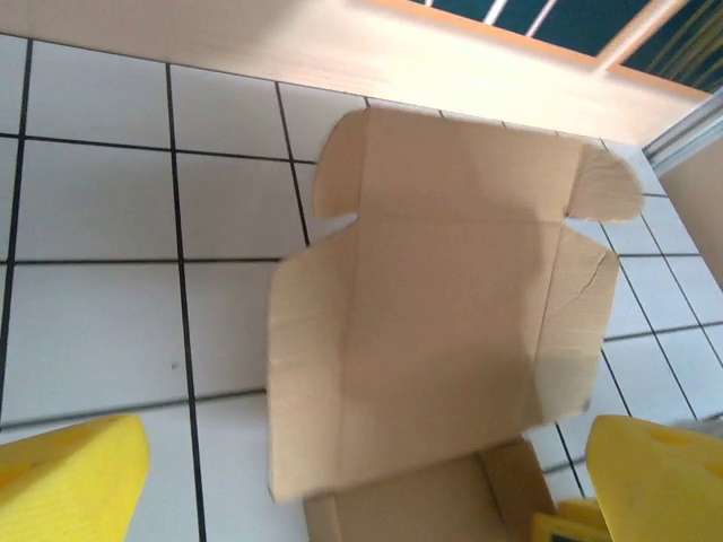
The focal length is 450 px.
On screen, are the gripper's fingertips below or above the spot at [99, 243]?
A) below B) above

A) below

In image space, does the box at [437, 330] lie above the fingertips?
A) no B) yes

B) yes

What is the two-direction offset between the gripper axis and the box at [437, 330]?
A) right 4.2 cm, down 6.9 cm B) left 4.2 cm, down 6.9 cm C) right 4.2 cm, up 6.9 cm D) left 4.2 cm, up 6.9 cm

A) right 4.2 cm, down 6.9 cm

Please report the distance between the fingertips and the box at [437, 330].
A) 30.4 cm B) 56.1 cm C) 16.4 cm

C) 16.4 cm

